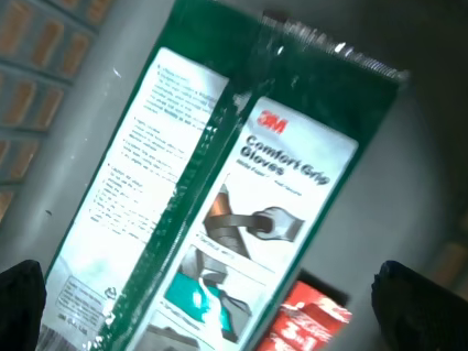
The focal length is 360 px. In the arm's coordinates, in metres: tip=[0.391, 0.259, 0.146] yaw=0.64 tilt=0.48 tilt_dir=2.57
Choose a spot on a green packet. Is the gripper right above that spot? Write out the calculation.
Green packet: pixel (260, 101)
Where the gripper would land: (241, 210)
Gap right in the picture ≈ 0.011 m
Gap up in the picture ≈ 0.063 m
Picture right, in the arm's axes = (cos(yaw), sin(yaw)) = (cos(0.64), sin(0.64)) = (0.802, 0.597)
Picture up, in the arm's axes = (-sin(yaw), cos(yaw)) = (-0.597, 0.802)
Move = gap right × picture right + gap up × picture up = 0.011 × (0.802, 0.597) + 0.063 × (-0.597, 0.802) = (-0.029, 0.057) m
New position = tip + move = (0.391, 0.259) + (-0.029, 0.057) = (0.362, 0.316) m
Length of the move = √((-0.029)² + 0.057²) = 0.064 m
Lined up (within 0.02 m)? 0.064 ≥ 0.02, so no
